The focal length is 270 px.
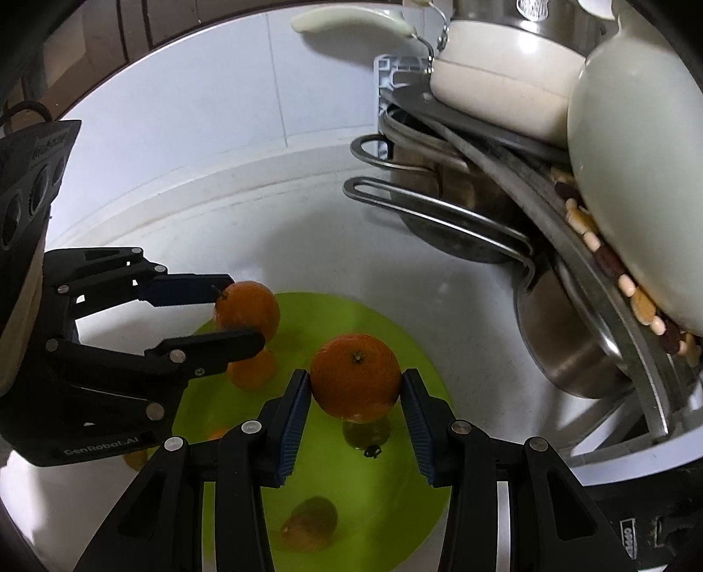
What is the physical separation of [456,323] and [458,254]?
7.6 cm

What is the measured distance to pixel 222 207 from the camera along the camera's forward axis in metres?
0.321

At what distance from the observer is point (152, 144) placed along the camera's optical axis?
0.797 ft

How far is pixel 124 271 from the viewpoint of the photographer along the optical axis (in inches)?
4.24

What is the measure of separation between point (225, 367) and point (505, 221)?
0.223 m

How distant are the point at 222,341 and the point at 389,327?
0.378 ft

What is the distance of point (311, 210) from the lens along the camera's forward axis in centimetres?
30.3

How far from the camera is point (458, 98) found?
0.504 feet

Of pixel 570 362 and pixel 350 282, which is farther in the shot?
pixel 350 282

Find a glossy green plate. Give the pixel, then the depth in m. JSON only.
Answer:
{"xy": [396, 484], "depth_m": 0.139}

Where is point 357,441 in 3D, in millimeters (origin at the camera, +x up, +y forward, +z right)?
(-81, 145, 1)

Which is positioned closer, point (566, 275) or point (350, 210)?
point (566, 275)

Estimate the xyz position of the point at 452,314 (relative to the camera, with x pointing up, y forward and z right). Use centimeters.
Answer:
(-1.0, 21.9, 8.2)

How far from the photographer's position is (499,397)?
0.176 m

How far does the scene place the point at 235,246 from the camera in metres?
0.275

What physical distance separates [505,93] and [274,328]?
21.7 cm

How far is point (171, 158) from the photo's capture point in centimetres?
27.1

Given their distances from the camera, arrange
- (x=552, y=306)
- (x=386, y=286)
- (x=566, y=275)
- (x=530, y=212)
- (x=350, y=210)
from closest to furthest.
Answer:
(x=530, y=212)
(x=566, y=275)
(x=552, y=306)
(x=386, y=286)
(x=350, y=210)
